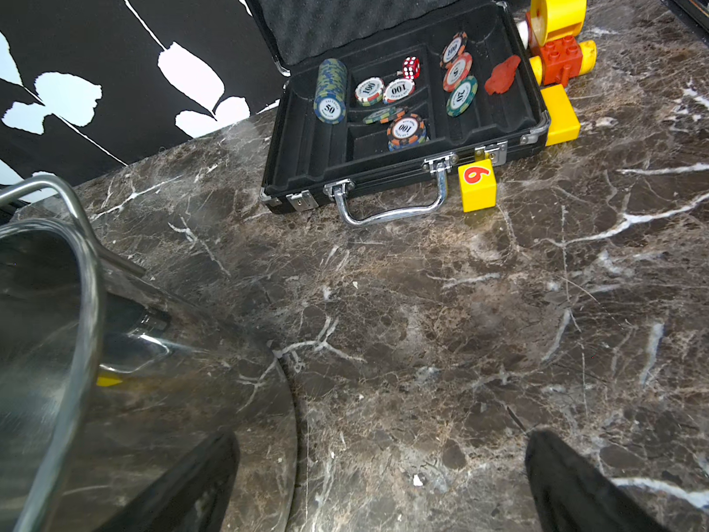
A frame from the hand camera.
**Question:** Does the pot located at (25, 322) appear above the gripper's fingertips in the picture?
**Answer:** yes

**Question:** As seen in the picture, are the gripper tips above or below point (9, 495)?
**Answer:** above

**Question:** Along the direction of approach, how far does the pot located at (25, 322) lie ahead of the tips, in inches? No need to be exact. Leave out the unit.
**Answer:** 5

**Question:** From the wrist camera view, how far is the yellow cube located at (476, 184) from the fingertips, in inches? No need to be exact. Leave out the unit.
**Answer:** 8

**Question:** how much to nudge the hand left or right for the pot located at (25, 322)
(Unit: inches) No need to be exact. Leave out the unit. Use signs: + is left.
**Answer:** 10

